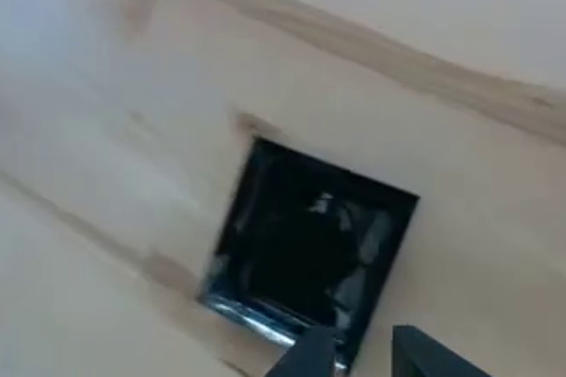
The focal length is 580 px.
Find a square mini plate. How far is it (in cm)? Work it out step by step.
Location: (312, 234)
Endpoints: (271, 338), (337, 166)
Size in the image = sqrt((337 - 271)**2 + (338 - 166)**2) = 184 px
Real size ~ 6.5 cm
Depth = focal length * real size / size in the image = 580 * 6.5 / 184 = 20.5 cm
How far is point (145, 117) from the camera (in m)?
0.24
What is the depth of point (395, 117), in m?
0.20
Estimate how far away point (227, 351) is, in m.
0.22
